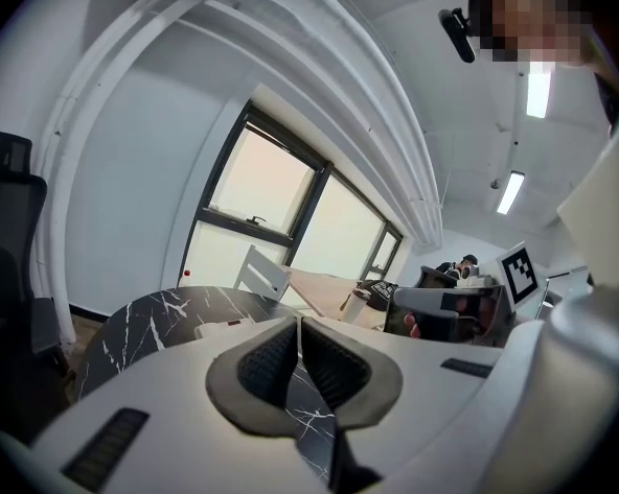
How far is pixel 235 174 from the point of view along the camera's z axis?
1055 millimetres

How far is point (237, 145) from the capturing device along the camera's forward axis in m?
0.973

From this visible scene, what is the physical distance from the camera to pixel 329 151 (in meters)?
1.223

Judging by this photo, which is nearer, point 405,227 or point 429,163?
point 429,163

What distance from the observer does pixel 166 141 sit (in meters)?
0.497

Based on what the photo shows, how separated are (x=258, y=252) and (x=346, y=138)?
3.672ft

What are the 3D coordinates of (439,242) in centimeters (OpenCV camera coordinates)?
(267.5, -6.0, 277.1)

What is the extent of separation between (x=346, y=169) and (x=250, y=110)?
3.270 ft

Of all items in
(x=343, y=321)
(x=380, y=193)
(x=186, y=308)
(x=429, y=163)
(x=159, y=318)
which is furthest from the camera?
(x=380, y=193)

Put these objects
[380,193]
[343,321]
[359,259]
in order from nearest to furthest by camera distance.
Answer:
[343,321]
[380,193]
[359,259]

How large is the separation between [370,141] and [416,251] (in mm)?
2959

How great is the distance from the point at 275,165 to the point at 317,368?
1.372 meters

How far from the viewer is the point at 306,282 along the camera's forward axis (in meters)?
1.075

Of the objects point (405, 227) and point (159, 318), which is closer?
point (159, 318)

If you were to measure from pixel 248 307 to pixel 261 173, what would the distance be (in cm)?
103.0

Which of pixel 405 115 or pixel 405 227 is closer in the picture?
pixel 405 115

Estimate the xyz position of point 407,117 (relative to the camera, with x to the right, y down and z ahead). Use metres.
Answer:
(0.625, -0.796, 0.728)

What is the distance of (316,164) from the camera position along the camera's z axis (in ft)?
4.392

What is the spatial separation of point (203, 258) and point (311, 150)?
4.230 ft

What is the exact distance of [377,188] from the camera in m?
1.591

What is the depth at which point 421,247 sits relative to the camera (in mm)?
3191

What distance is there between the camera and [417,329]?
175 millimetres

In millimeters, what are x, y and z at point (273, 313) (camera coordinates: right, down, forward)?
(-145, 276, 614)
